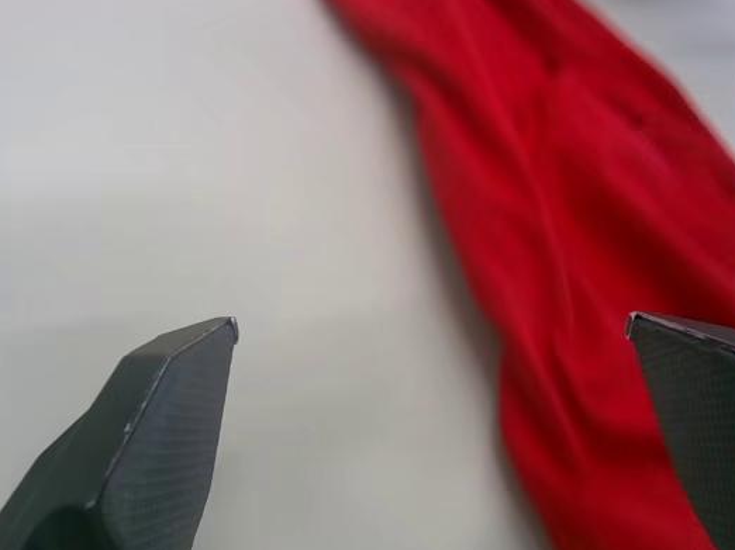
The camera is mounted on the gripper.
Operator: What distance is the spot at 445,352 from the camera at?
(A) 94 mm (B) 157 mm (C) 56 mm
Robot: B
Operator: Report the point-to-point distance between the spot at 445,352 and the spot at 501,61.
(A) 82 mm (B) 123 mm (C) 55 mm
Robot: B
Operator: What's the camera's distance to the spot at 578,45?
(A) 59 mm (B) 231 mm (C) 117 mm (D) 455 mm
Robot: B
